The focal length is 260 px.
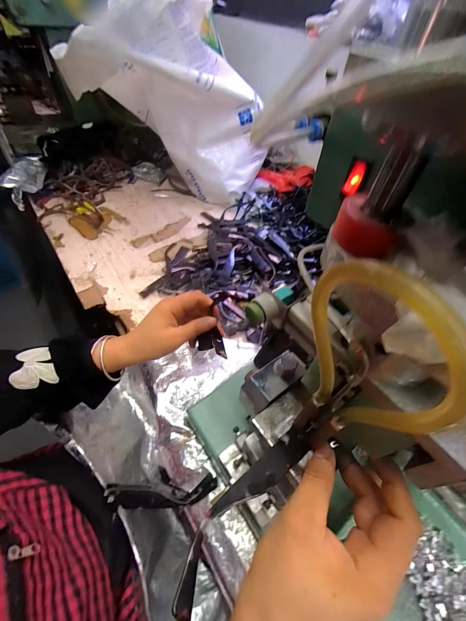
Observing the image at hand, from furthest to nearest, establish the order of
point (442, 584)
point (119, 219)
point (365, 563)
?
point (119, 219) → point (442, 584) → point (365, 563)

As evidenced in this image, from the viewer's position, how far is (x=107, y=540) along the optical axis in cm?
34.9

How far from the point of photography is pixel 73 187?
755 millimetres

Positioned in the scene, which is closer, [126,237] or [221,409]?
[221,409]

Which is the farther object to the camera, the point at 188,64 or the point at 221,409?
the point at 188,64

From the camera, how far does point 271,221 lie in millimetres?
766

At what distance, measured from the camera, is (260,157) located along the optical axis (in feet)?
2.56

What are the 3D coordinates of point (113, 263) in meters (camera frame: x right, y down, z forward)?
(-0.285, -0.116, 0.636)

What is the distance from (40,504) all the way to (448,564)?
441 mm

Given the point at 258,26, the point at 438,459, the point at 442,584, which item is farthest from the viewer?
the point at 258,26

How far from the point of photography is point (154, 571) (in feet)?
1.23

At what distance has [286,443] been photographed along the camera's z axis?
0.23m

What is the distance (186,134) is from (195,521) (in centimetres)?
83.7

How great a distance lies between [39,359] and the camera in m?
0.35

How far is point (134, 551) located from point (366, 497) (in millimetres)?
313

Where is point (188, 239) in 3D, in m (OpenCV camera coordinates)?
(-0.118, -0.196, 0.708)

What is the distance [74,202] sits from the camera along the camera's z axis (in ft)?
2.40

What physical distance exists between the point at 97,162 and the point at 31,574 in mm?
929

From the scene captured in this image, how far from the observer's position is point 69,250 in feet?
2.13

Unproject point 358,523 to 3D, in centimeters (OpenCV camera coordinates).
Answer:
(8.8, 14.6, 18.7)

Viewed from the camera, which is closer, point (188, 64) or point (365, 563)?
point (365, 563)

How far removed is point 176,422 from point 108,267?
0.40 m

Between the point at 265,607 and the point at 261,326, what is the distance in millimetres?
387
